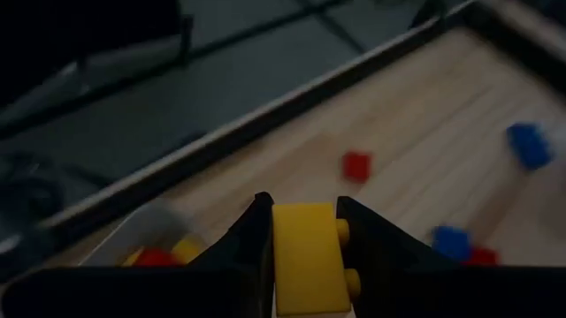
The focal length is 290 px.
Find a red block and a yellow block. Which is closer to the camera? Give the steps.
Red block: pixel (356, 160), depth ~ 35.7 cm
Yellow block: pixel (311, 288), depth ~ 7.8 cm
Depths: 7.8 < 35.7
Answer: yellow block
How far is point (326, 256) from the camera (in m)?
0.082
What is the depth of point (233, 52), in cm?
163.7
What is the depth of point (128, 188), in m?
0.309
